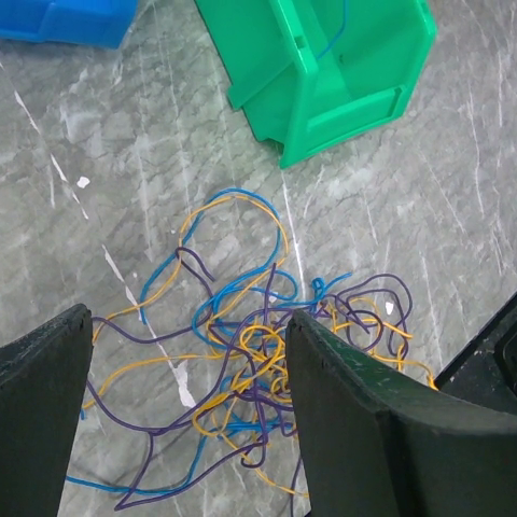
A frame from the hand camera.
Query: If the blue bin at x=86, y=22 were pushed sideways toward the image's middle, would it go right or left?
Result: right
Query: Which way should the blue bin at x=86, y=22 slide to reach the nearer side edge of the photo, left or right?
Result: left
